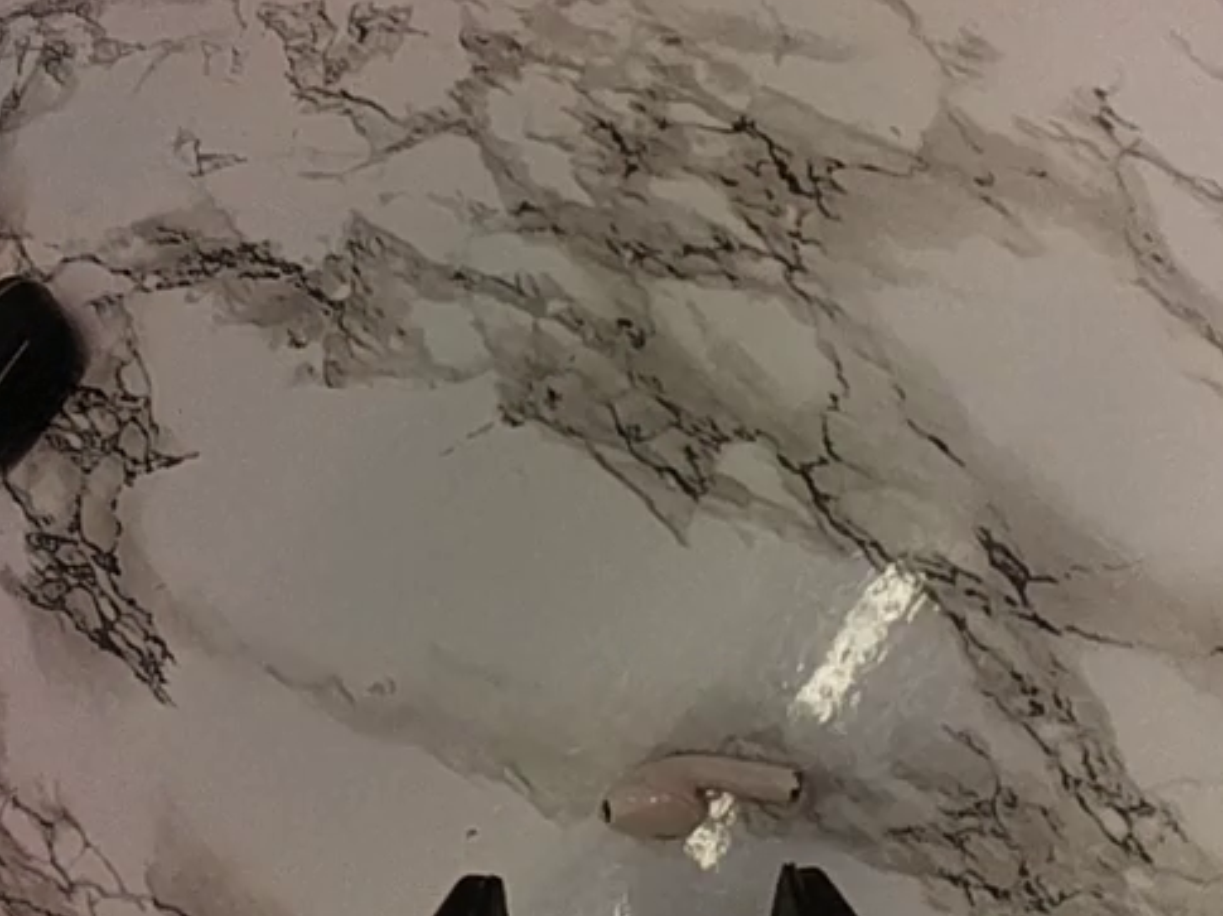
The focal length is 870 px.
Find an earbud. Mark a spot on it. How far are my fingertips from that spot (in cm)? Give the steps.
Where the fingertips would meet: pixel (644, 914), depth ~ 9.4 cm
Earbud: pixel (659, 801), depth ~ 14.8 cm
Forward = object depth - fingertip depth = 14.8 - 9.4 = 5.4 cm
Right of the fingertips ~ 0.3 cm
Down from the fingertips ~ 0.7 cm
Total distance = sqrt(forward**2 + right**2 + down**2) = sqrt(5.4**2 + 0.3**2 + 0.7**2) = 5.5 cm
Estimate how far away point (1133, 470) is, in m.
0.15
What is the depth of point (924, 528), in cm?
15.7
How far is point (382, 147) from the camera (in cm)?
21.1
